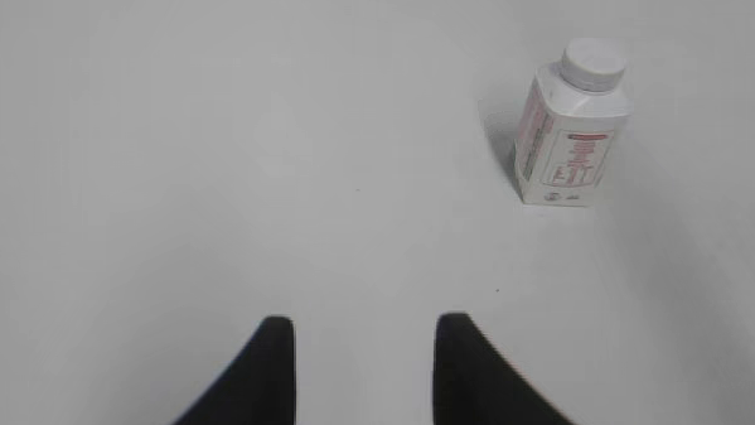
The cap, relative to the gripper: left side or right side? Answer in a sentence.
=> The lateral correction needed for the cap is to the right.
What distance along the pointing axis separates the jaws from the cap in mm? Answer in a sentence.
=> To be level with the cap, the gripper must still advance 260mm.
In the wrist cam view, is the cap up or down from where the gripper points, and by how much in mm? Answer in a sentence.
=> According to the wrist camera, the cap sits relative to the claw's center line at 11mm up.
